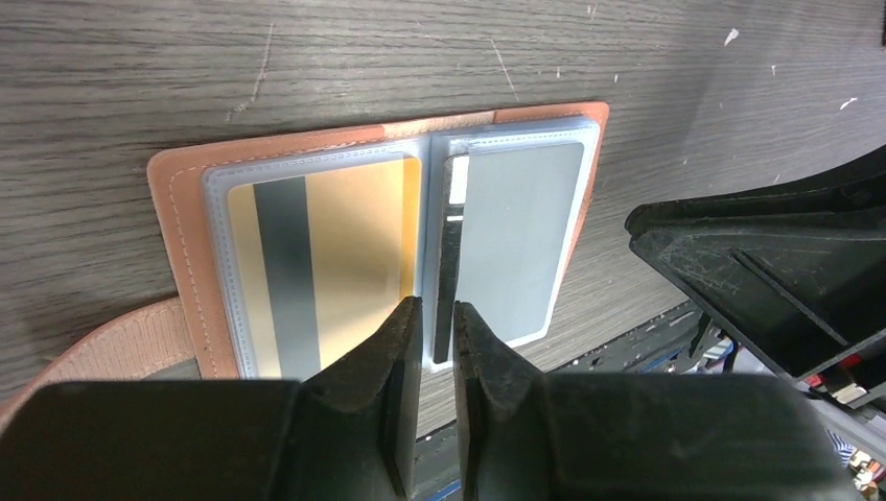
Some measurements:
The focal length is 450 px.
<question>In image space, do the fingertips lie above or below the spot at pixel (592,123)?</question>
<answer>Below</answer>
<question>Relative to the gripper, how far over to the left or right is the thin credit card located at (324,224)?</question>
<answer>Left 1.2 inches</answer>
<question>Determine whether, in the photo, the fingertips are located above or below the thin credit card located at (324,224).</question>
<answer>Below</answer>
